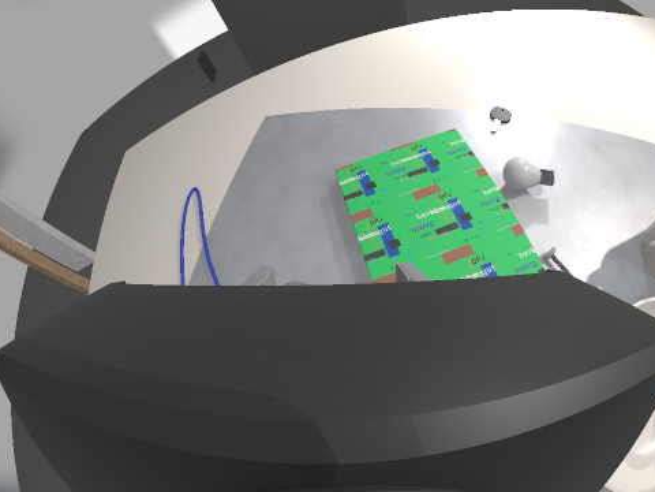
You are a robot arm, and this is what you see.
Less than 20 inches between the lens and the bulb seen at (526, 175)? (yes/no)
Yes.
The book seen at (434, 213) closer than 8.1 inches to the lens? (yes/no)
No.
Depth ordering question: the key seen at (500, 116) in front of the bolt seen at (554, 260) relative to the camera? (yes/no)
No.
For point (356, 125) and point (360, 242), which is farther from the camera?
Point (356, 125).
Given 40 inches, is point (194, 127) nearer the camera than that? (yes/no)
Yes.
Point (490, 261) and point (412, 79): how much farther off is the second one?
Roughly 6.1 inches.
